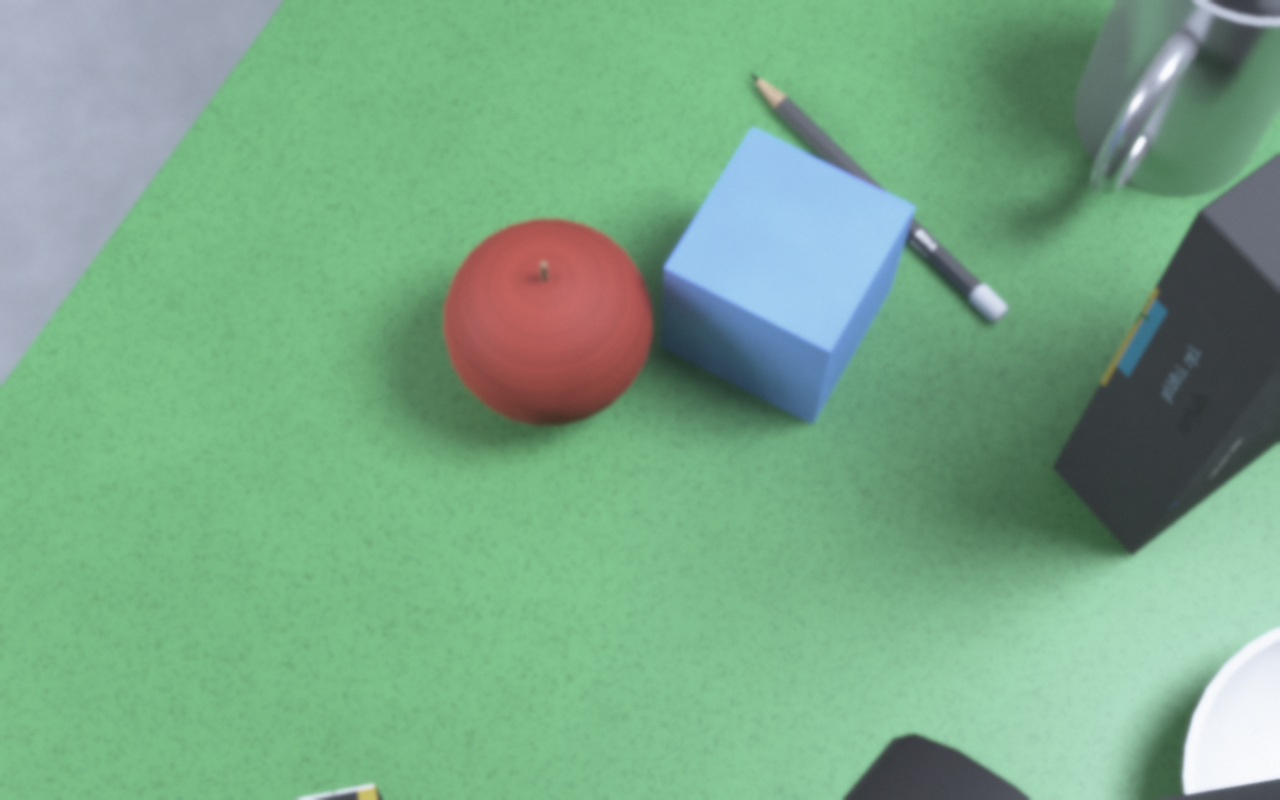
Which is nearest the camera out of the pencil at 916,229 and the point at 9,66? The pencil at 916,229.
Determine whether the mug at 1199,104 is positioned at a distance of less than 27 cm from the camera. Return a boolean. False
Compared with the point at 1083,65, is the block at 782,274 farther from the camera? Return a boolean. False
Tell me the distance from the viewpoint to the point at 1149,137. 67.8 cm.
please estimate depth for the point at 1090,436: 62.5 cm.
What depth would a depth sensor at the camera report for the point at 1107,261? 69.7 cm.
